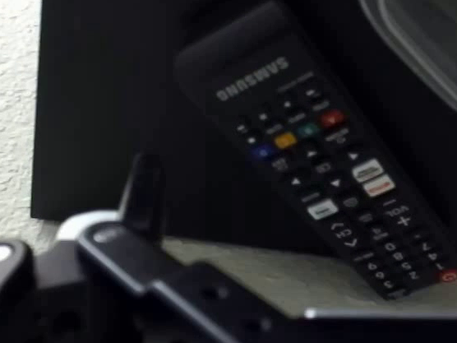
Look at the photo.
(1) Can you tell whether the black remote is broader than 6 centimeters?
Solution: No
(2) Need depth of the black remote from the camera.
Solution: ~19.1 centimeters
